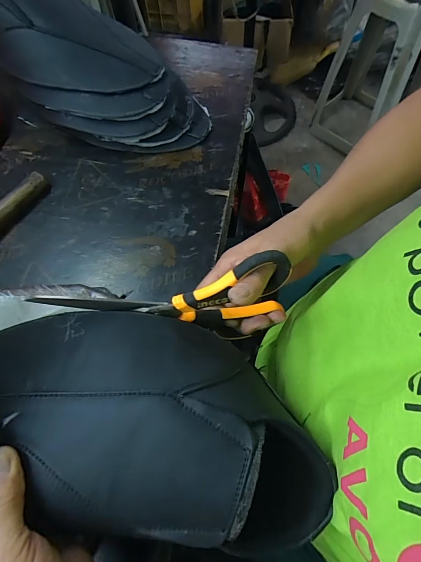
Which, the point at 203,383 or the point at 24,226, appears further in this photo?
the point at 24,226

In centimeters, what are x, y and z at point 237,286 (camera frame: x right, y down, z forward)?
(2.1, 0.4, 24.2)

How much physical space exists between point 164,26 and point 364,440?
2469 mm

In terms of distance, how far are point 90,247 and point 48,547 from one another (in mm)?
288

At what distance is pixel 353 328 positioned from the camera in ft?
0.784

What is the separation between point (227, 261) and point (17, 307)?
0.159 metres

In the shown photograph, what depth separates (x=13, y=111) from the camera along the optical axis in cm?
52.4

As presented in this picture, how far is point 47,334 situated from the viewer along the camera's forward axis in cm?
22.8

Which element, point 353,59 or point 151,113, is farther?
point 353,59

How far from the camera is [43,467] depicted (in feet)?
0.714

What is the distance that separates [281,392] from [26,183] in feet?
1.288

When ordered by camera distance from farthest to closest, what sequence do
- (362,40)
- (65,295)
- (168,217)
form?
(362,40)
(168,217)
(65,295)

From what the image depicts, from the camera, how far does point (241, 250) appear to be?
28.7 centimetres

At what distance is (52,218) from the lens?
429 mm

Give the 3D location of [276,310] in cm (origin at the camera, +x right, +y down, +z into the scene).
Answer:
(6.2, 2.6, 29.9)

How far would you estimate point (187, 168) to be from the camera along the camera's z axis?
45.6cm

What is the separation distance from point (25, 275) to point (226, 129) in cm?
33.1

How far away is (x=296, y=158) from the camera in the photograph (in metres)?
1.440

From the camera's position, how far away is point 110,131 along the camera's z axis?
17.63 inches

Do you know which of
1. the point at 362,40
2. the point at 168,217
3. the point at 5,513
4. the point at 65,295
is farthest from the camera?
the point at 362,40

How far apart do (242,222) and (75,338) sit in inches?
26.78

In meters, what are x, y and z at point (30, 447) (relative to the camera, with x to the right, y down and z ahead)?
(-0.113, 0.105, 0.220)

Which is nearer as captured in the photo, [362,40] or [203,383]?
[203,383]
